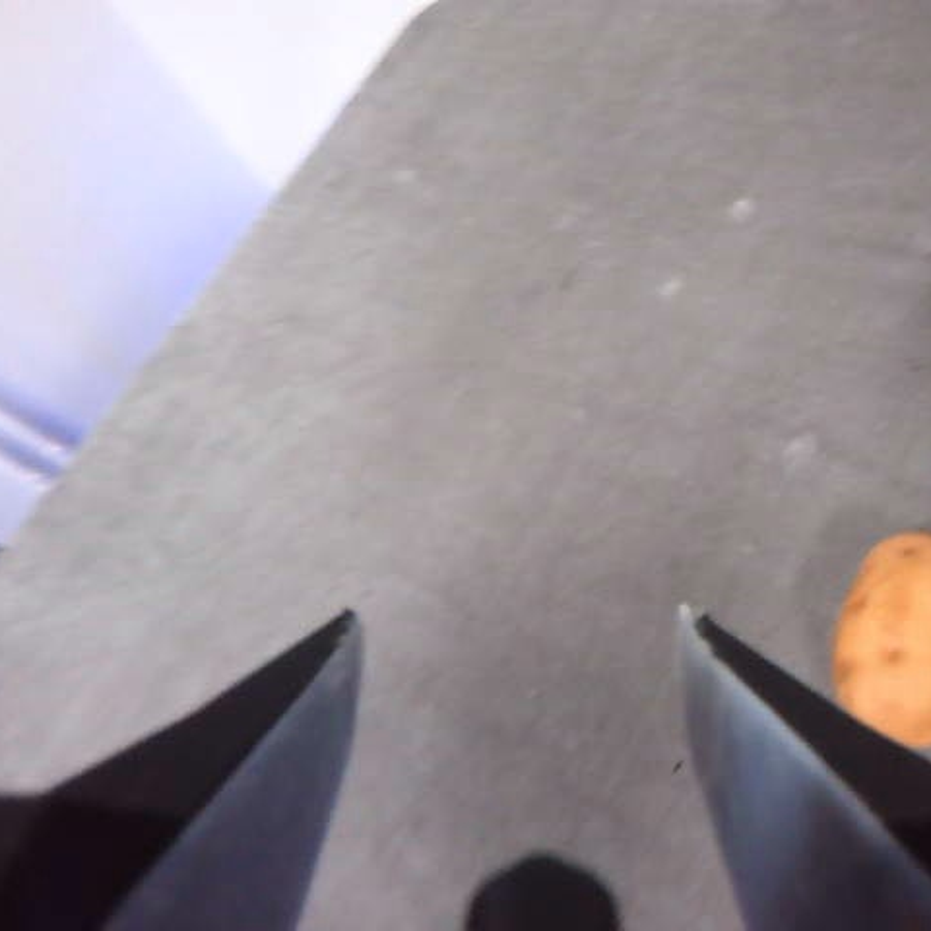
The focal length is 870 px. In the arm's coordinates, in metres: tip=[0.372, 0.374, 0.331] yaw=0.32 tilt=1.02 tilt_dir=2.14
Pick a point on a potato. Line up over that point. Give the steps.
Potato: pixel (918, 637)
Spot straight below the gripper: (790, 913)
Offset right in the image ≈ 0.071 m
Offset up in the image ≈ 0.088 m
Image right, in the arm's axes = (cos(yaw), sin(yaw)) = (cos(0.32), sin(0.32)) = (0.949, 0.315)
Image up, in the arm's axes = (-sin(yaw), cos(yaw)) = (-0.315, 0.949)
Move = offset right * image right + offset up * image up = 0.071 * (0.949, 0.315) + 0.088 * (-0.315, 0.949) = (0.040, 0.106) m
Target = tip + move = (0.372, 0.374) + (0.040, 0.106) = (0.412, 0.480) m
Length of the move = sqrt(0.040^2 + 0.106^2) = 0.113 m
Already lined up (within 0.02 m)? 0.113 >= 0.02, so no
